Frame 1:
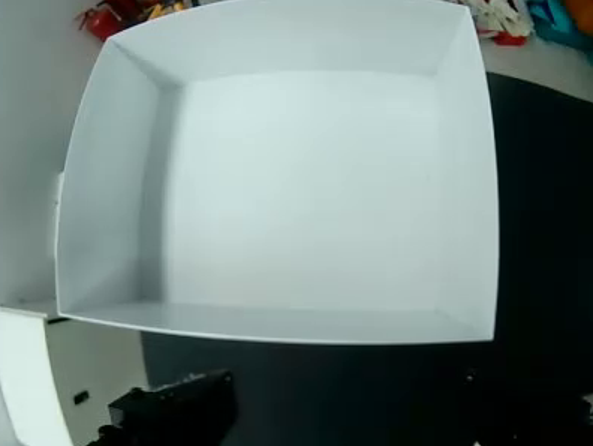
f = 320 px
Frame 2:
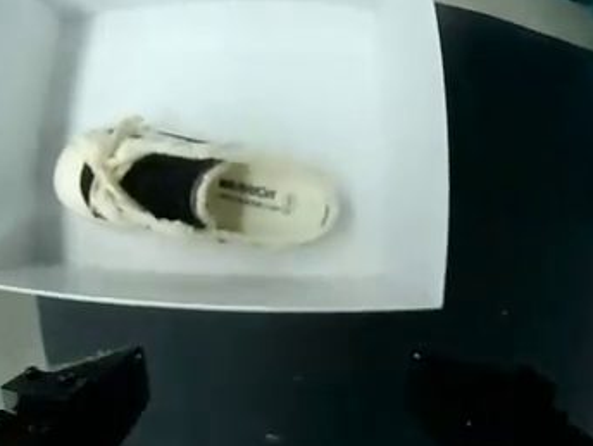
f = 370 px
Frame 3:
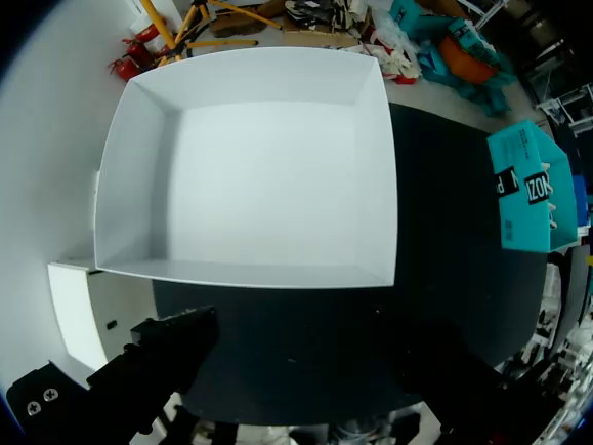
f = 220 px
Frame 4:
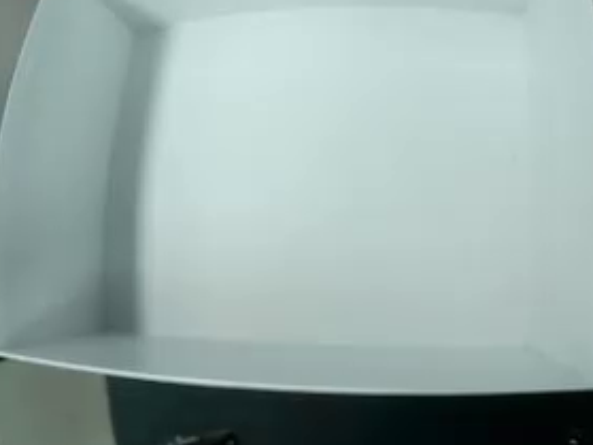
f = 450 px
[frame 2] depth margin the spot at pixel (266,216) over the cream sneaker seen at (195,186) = 2.1 inches
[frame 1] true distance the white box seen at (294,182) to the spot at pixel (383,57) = 7.2 inches
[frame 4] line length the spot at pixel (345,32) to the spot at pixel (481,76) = 4.8 inches
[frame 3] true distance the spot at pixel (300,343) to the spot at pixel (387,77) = 60.1 inches
